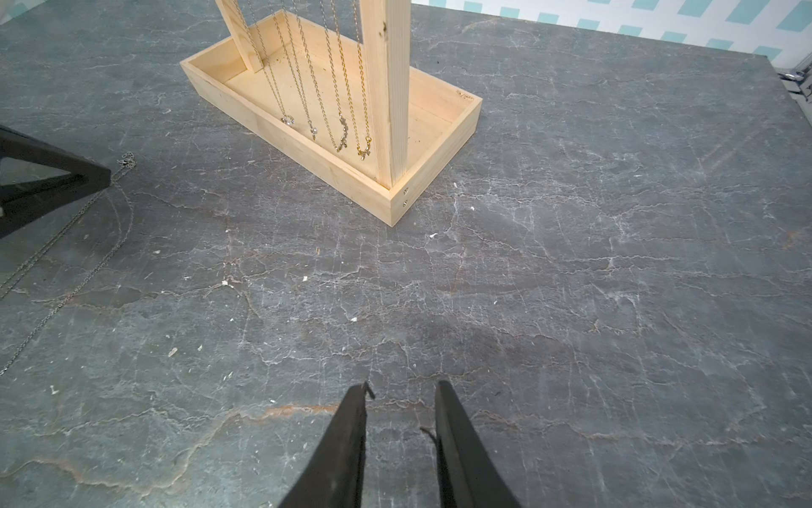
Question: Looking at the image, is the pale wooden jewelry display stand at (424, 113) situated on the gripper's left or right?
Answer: right

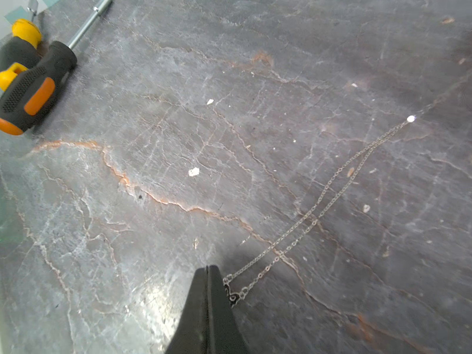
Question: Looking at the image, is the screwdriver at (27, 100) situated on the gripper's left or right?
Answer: left

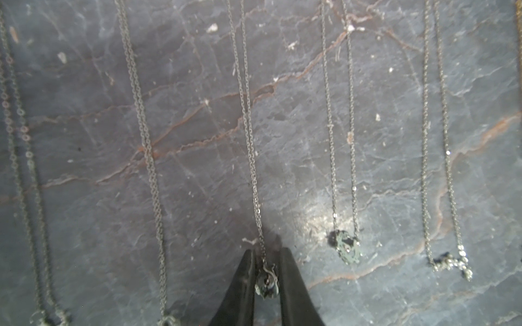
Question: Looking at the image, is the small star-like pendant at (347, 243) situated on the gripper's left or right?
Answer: right

